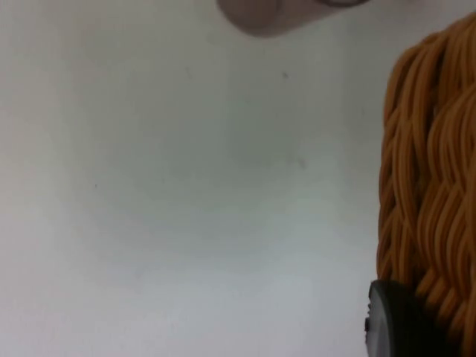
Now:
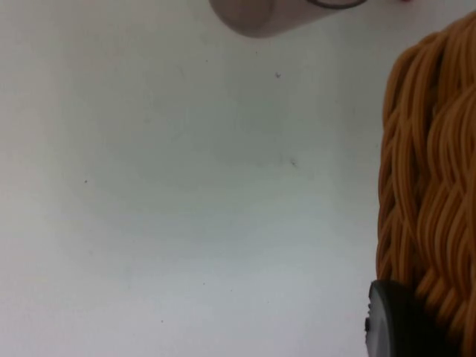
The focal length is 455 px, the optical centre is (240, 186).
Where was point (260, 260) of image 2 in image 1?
[264, 260]
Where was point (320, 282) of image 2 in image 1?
[324, 282]
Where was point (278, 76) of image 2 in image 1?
[284, 76]
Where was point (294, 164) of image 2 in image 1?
[300, 165]
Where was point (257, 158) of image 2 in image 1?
[262, 158]
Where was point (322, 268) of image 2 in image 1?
[326, 268]
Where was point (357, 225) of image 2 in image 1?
[362, 226]
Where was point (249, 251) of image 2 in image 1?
[253, 251]
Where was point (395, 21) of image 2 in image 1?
[402, 21]
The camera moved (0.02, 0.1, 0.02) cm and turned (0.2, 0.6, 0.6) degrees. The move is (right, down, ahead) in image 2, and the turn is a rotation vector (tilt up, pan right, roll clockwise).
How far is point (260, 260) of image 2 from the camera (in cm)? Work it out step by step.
Same point in image 1: (264, 260)
Lens distortion: small
Corrected for the turn = (264, 260) rotated by (-0.2, -0.6, -0.6) degrees = (260, 261)
Parallax in y = 261 - 260 = 1 px, too small to triangulate
Depth: about 31.5 cm
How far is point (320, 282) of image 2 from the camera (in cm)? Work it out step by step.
Same point in image 1: (324, 282)
Lens distortion: small
Corrected for the turn = (324, 282) rotated by (-0.2, -0.6, -0.6) degrees = (320, 283)
Parallax in y = 283 - 282 = 1 px, too small to triangulate
Depth: about 33.5 cm
